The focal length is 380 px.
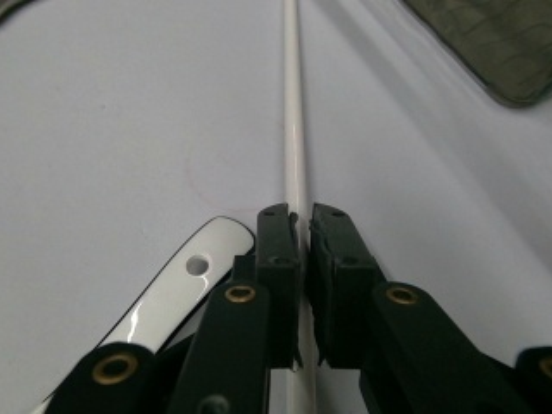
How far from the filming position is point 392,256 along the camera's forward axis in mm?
115

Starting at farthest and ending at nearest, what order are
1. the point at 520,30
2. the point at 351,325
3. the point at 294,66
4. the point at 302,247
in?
the point at 294,66
the point at 520,30
the point at 302,247
the point at 351,325

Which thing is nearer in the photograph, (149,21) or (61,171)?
(61,171)

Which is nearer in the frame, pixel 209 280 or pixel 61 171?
pixel 209 280

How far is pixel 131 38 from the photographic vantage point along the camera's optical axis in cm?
15.5

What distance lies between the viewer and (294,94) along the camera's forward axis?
0.141m

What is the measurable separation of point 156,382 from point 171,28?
0.482ft

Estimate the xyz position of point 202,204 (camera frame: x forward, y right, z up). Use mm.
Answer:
(123, -24, 1)

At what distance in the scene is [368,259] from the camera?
74 millimetres

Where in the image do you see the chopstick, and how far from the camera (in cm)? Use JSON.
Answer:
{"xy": [292, 111], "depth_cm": 13.7}

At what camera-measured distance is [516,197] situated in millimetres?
122

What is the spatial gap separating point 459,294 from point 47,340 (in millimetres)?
120

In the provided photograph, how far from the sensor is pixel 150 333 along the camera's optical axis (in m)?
0.088

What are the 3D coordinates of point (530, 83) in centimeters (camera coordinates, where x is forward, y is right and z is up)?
(12.5, 8.3, 4.0)

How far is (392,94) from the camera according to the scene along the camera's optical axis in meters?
0.140

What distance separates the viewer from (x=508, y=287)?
110 millimetres

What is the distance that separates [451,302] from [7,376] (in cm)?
12.7

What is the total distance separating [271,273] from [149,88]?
0.343ft
